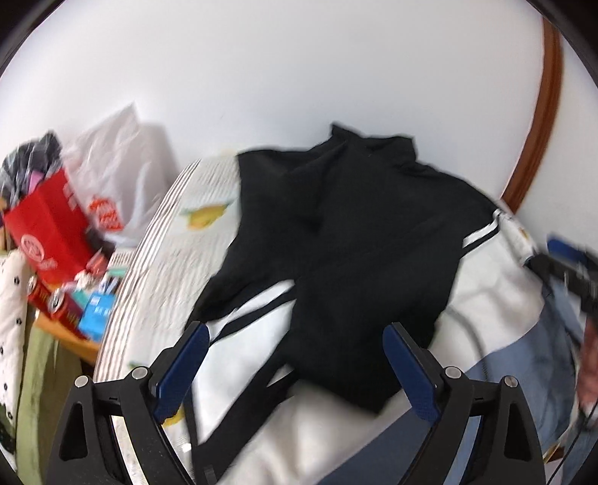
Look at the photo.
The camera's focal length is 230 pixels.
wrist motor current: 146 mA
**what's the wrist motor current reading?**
146 mA

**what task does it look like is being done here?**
it looks like someone is using grippers to spread out or fold a piece of clothing.

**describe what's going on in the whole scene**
a black garment with white stripes is spread out on a bed by a white wall, with gripper jaws with blue pads in the foreground. on the left there's a cluttered surface with a red bag, a white plastic bag and some red cans. part of another gripper and a hand show at the right edge.

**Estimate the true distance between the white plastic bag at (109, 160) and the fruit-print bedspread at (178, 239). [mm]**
250 mm

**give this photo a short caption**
black garment laid out on a bed

